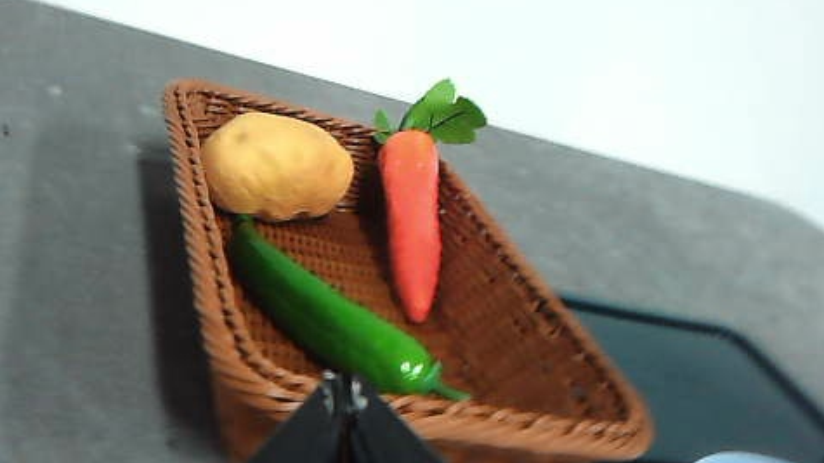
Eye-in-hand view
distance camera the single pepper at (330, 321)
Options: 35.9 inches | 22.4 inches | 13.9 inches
13.9 inches

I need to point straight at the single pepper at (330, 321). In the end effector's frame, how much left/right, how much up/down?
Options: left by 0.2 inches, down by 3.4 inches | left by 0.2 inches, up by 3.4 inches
left by 0.2 inches, down by 3.4 inches

